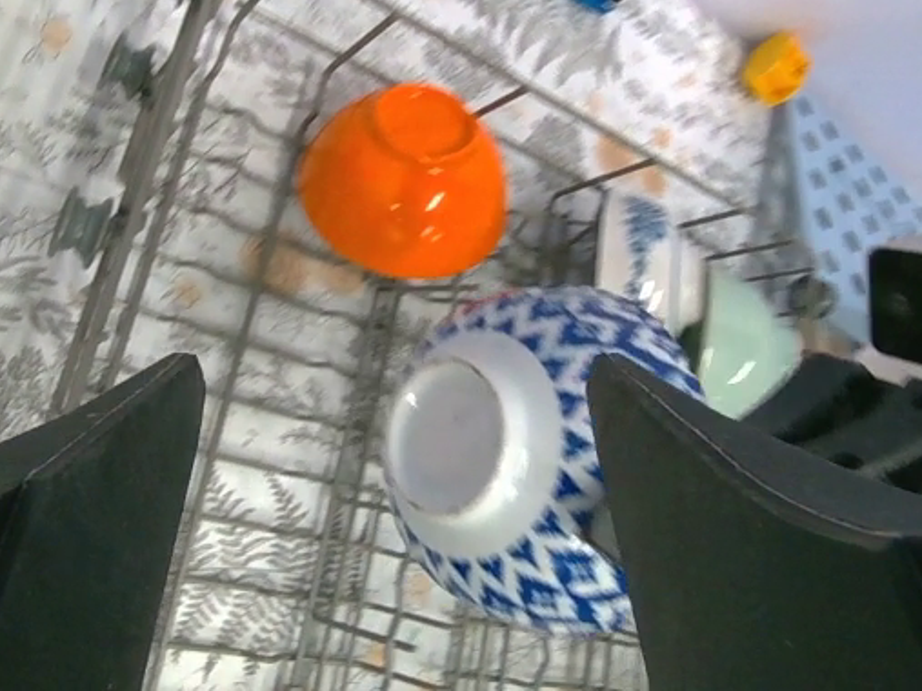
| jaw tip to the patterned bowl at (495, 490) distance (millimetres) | 86 |
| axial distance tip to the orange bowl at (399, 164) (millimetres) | 201 |
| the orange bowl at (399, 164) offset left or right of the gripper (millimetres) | left: 4 |
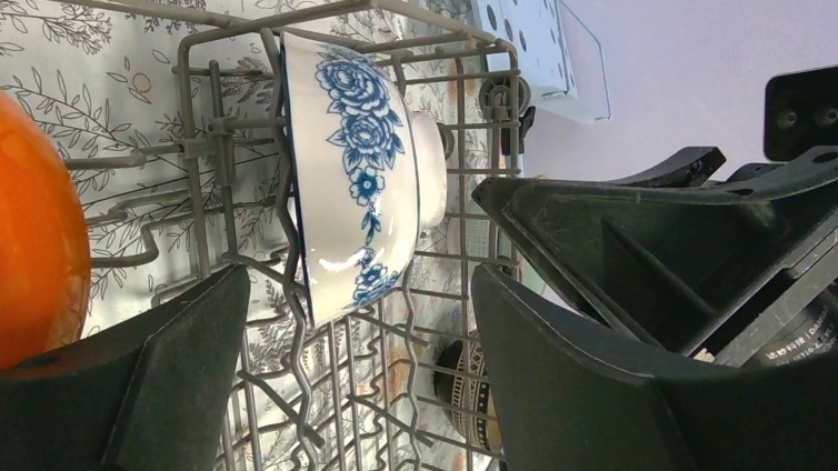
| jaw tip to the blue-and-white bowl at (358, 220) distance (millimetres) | 15 |
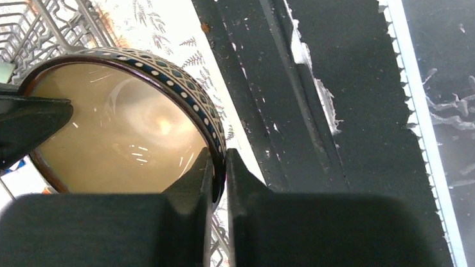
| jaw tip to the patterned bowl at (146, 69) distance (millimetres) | 60 |
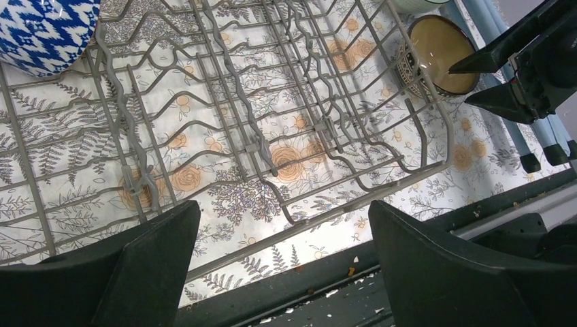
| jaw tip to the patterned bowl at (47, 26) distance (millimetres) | 222 |
